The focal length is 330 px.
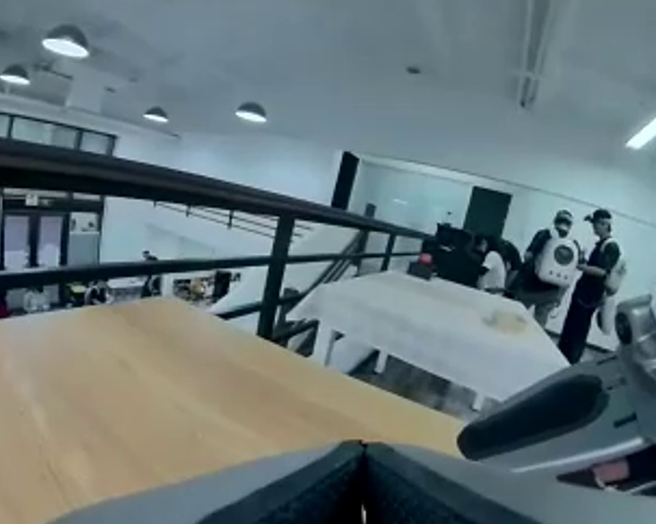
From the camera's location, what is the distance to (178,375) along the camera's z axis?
1.312ft

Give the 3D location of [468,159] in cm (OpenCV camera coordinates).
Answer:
(217.3, -163.9, 473.9)

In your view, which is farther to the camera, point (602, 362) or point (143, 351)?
point (143, 351)

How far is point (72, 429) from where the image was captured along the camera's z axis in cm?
25.3

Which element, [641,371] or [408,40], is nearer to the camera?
[641,371]

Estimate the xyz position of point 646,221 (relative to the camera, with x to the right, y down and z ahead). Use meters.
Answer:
(4.872, -0.700, 3.729)

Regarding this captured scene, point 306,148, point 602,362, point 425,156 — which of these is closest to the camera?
point 602,362

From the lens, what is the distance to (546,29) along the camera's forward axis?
251.5 centimetres

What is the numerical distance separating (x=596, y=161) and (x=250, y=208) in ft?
18.127

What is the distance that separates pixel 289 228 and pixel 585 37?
12.195 feet

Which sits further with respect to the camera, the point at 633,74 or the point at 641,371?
the point at 633,74

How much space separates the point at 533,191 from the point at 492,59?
2.167m

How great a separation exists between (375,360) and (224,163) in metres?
5.348

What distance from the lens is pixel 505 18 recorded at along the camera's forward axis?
271.7 centimetres

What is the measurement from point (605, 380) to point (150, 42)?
6.164 m

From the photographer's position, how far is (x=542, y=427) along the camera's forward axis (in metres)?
0.161

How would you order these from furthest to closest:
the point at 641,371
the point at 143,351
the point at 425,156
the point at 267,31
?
1. the point at 425,156
2. the point at 267,31
3. the point at 143,351
4. the point at 641,371

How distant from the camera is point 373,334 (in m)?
0.998

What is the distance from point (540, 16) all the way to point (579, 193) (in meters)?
2.866

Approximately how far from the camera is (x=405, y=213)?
566.8cm

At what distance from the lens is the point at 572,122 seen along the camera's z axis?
4.079m

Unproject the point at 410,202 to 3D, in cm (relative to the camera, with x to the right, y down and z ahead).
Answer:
(144.4, -106.9, 563.3)

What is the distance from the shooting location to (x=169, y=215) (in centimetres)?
672.0
